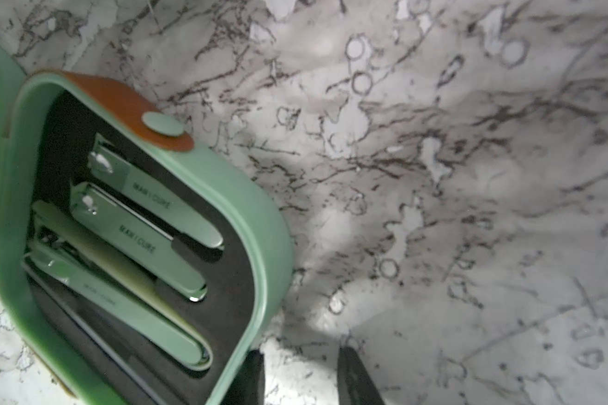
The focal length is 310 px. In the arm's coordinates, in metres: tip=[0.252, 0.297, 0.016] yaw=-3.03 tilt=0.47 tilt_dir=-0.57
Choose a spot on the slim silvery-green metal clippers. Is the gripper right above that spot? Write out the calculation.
Slim silvery-green metal clippers: pixel (163, 202)
Going straight down, the gripper lands at: (313, 358)
Gap right in the image ≈ -0.041 m
Gap up in the image ≈ 0.048 m
Image right, in the arm's axes = (cos(yaw), sin(yaw)) = (cos(-3.03), sin(-3.03)) = (-0.994, -0.111)
Image up, in the arm's axes = (-sin(yaw), cos(yaw)) = (0.111, -0.994)
Move = gap right × image right + gap up × image up = -0.041 × (-0.994, -0.111) + 0.048 × (0.111, -0.994) = (0.046, -0.043) m
Goal = tip + move = (0.252, 0.297) + (0.046, -0.043) = (0.298, 0.254) m
Length of the move = √(0.046² + (-0.043)²) = 0.063 m
Lined up (within 0.02 m)? 0.063 ≥ 0.02, so no
